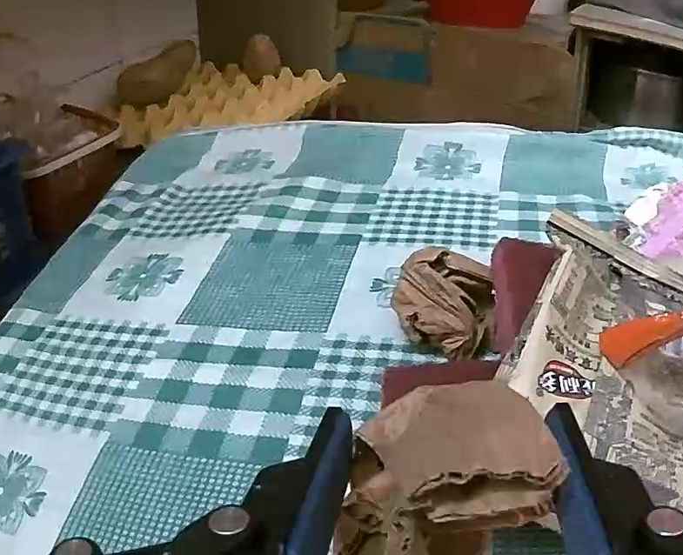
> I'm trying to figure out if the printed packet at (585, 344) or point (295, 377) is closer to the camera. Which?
The printed packet at (585, 344) is nearer.
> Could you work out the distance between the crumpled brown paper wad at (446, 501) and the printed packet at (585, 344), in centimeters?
About 10.9 centimeters apart.
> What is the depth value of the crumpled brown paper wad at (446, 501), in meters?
About 0.090 meters.
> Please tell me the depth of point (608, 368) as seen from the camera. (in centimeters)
Close to 16.8 centimeters.
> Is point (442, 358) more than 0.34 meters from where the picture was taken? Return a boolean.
false
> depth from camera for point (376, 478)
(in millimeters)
101 millimeters.
